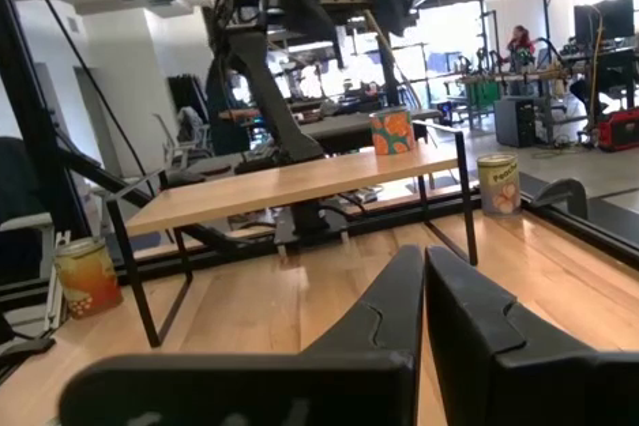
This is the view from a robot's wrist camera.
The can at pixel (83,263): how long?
That's around 106 millimetres.
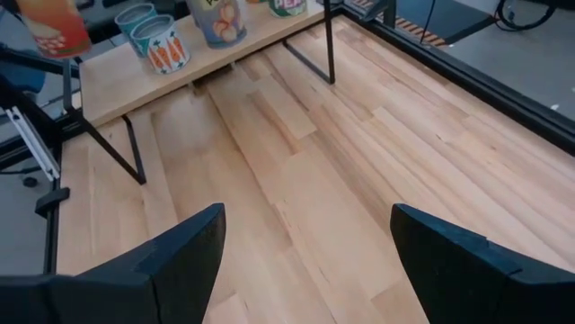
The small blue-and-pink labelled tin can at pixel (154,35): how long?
That's around 86 millimetres.
